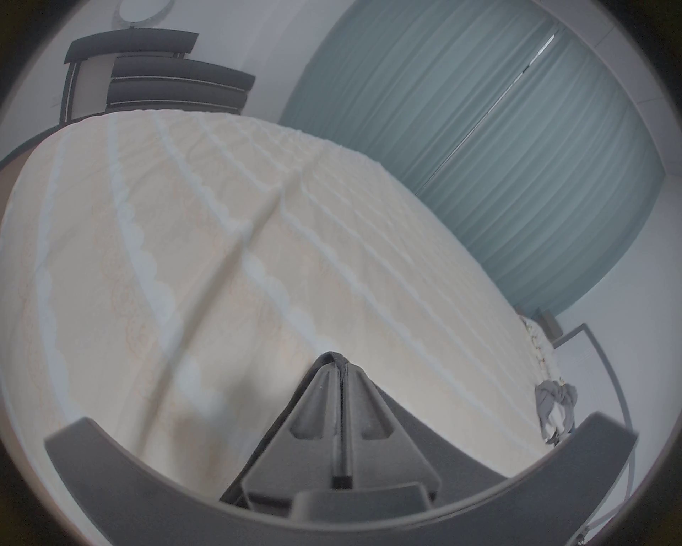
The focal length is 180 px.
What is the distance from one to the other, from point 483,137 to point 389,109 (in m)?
0.739

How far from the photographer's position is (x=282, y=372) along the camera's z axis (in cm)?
9.7

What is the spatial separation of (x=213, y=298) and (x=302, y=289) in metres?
0.065

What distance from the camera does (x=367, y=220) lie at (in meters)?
0.308

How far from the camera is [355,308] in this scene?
16.4cm

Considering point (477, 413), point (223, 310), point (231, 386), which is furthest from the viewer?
point (477, 413)

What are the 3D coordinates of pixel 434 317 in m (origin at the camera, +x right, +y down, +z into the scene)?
(0.134, 0.062, 0.241)

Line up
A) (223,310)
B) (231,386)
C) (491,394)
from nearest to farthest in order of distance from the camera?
1. (231,386)
2. (223,310)
3. (491,394)

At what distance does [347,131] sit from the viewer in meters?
1.356

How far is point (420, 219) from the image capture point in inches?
24.23

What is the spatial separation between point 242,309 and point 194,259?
1.88 inches

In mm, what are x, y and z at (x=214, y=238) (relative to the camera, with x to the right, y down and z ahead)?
(-94, -26, 120)

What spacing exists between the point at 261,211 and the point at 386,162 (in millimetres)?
1507

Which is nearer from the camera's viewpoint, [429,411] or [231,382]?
[231,382]

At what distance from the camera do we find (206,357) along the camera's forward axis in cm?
7.7

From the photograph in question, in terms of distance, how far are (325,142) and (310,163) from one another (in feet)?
1.238

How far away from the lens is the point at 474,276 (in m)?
0.640

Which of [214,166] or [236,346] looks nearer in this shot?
[236,346]

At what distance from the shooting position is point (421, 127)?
1091 millimetres

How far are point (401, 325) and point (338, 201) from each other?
0.686 ft

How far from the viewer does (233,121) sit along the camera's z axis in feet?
0.894

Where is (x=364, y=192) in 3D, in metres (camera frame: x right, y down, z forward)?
(0.057, -0.190, 0.411)

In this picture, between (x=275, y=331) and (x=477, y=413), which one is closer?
(x=275, y=331)
